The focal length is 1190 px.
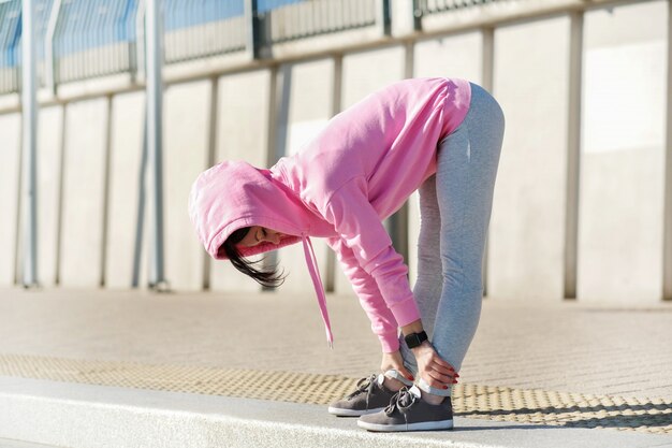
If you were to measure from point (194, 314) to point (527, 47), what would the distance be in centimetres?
502

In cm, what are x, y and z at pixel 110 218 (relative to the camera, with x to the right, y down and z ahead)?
(-363, -9, 1908)

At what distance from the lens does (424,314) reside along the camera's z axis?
384 centimetres

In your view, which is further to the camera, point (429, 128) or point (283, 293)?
point (283, 293)

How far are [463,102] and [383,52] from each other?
11538 millimetres

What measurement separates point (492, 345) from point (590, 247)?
5799 mm

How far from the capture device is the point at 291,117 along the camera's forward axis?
16141mm

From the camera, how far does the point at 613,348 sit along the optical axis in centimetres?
647

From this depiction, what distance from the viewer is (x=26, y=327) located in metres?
9.21

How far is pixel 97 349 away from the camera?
7.04 metres

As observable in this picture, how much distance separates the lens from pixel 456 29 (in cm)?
1400

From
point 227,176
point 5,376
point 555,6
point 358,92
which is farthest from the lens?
point 358,92

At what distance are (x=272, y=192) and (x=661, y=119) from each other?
9062mm

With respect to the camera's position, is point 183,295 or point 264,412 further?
point 183,295

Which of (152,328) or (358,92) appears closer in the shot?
(152,328)

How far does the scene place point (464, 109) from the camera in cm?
356

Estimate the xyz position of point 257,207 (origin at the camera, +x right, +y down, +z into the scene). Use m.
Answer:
(-0.23, -0.05, 3.40)

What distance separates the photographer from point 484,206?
355 cm

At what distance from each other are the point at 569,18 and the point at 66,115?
10.3 meters

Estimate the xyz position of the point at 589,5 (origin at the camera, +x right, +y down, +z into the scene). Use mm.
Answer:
(2693, -2312, 12602)

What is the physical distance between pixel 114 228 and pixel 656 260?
9841mm

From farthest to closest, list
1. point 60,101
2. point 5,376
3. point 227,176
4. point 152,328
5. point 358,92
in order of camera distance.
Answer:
1. point 60,101
2. point 358,92
3. point 152,328
4. point 5,376
5. point 227,176

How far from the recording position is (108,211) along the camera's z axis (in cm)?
1916
